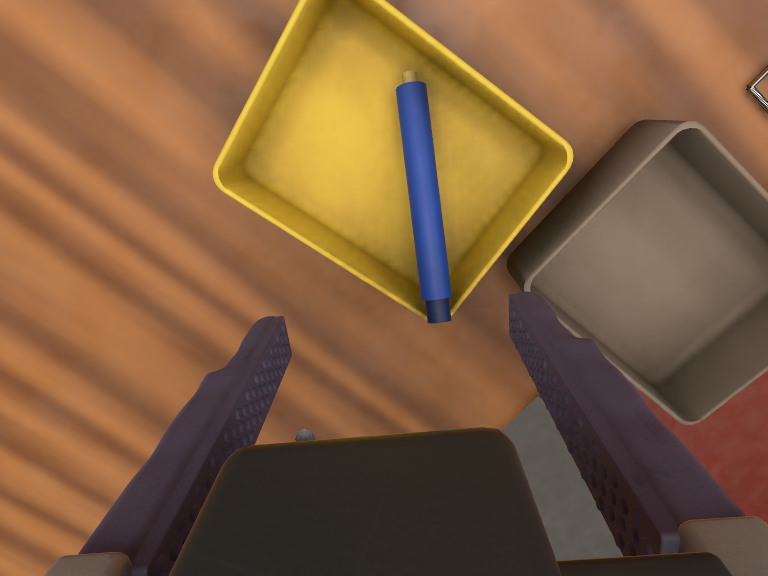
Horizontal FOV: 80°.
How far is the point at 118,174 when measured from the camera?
263 millimetres

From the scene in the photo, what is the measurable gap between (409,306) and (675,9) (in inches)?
7.84

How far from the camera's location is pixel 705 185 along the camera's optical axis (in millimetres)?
254

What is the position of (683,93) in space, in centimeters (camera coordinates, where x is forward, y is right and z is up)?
(24.2, 15.8, 10.3)

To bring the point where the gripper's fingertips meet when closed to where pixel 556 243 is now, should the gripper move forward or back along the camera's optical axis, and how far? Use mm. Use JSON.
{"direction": "forward", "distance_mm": 63}

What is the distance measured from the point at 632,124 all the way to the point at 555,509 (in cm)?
135.6

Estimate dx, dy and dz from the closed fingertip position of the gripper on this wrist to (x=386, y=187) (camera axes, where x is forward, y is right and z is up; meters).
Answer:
(0.092, -0.003, 0.071)

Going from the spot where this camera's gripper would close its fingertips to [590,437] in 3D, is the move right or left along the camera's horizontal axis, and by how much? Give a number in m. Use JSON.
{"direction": "right", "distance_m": 0.038}

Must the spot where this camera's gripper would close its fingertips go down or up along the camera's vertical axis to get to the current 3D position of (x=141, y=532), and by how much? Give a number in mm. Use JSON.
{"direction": "down", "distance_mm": 29}

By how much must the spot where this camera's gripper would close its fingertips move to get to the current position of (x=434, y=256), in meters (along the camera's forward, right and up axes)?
(0.060, 0.020, 0.029)

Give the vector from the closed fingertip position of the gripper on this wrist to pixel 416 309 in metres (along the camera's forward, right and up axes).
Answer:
(0.073, 0.012, 0.002)

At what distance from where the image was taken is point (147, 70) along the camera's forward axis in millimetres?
243

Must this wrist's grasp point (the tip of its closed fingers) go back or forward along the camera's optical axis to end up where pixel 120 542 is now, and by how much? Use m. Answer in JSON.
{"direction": "back", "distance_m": 0.089}

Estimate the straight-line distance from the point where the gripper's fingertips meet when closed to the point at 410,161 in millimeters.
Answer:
98

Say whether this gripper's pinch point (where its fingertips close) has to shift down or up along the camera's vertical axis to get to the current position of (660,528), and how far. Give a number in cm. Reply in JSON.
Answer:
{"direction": "down", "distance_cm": 2.3}

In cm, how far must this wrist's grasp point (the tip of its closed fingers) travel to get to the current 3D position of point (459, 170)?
12.4

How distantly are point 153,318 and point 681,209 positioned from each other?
327 mm

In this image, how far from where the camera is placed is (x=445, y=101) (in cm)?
24.3

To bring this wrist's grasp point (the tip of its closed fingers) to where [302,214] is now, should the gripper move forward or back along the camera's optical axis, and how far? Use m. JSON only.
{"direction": "forward", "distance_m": 0.089}

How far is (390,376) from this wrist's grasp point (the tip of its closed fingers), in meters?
0.147
